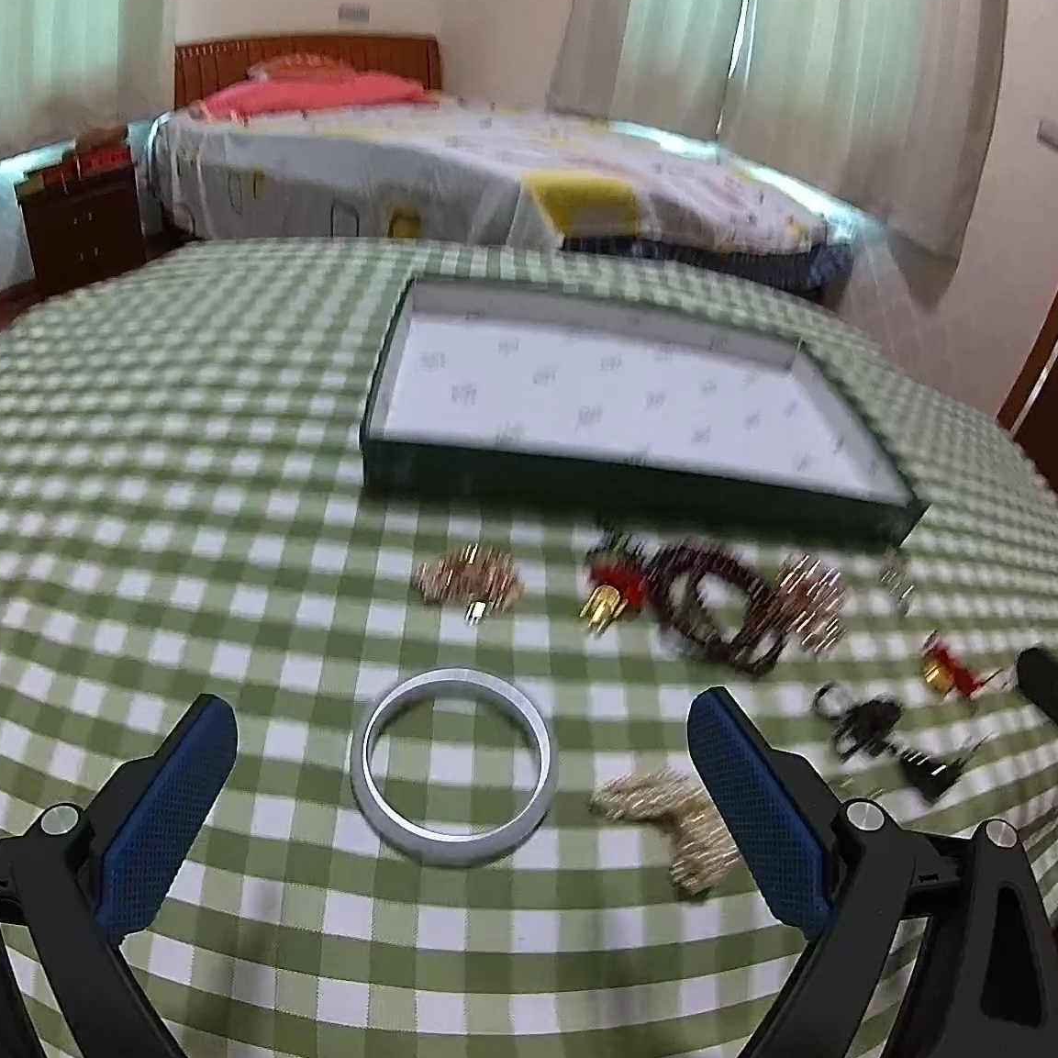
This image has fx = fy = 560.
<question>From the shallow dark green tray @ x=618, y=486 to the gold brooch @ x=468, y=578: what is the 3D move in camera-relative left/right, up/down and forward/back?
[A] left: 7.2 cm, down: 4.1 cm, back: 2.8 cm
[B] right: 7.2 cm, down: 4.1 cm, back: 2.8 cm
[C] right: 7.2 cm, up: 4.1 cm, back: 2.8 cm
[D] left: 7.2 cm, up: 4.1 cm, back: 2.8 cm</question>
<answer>[A]</answer>
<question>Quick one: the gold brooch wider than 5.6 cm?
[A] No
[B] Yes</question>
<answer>[A]</answer>
